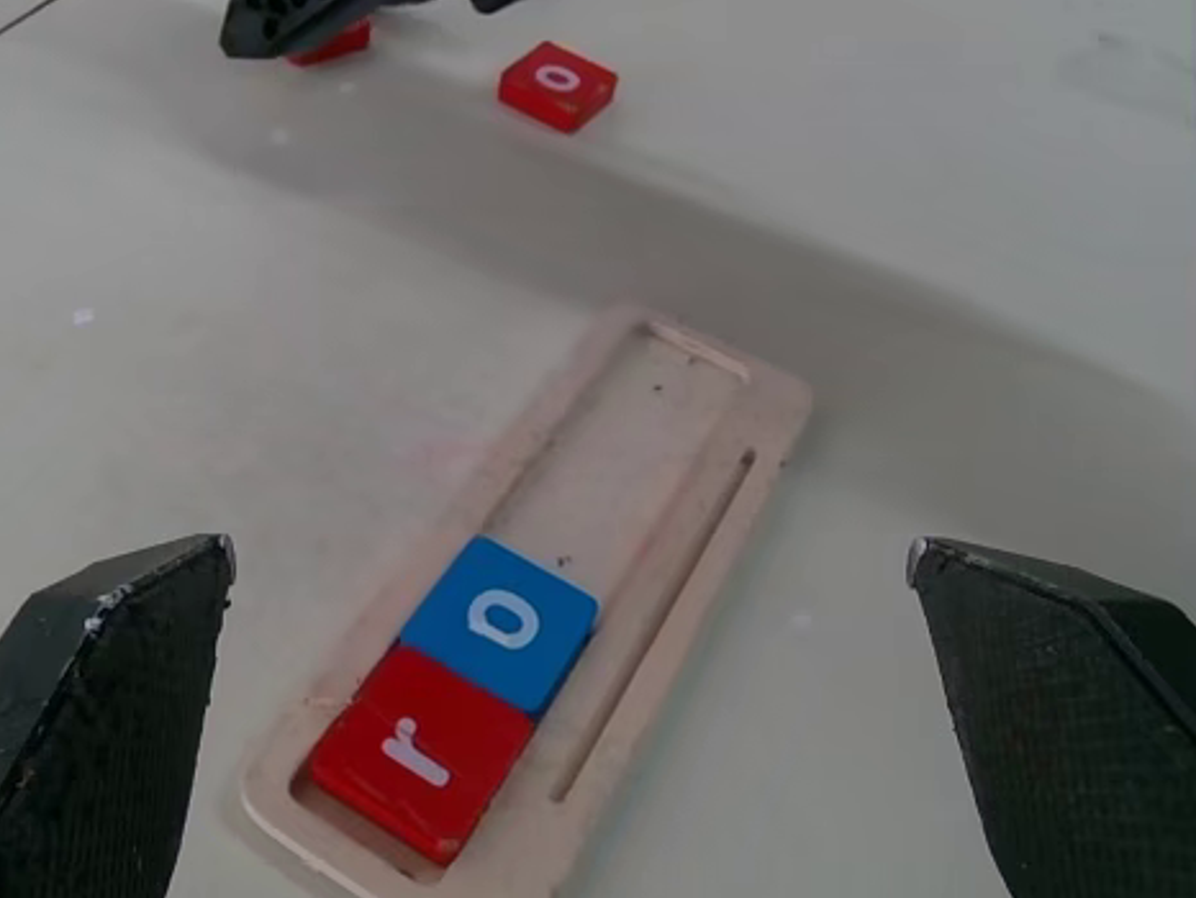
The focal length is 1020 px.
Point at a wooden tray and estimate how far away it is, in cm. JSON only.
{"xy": [668, 496], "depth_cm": 22.8}
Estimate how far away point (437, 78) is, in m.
0.315
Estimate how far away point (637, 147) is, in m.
0.310
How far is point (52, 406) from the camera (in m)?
0.219
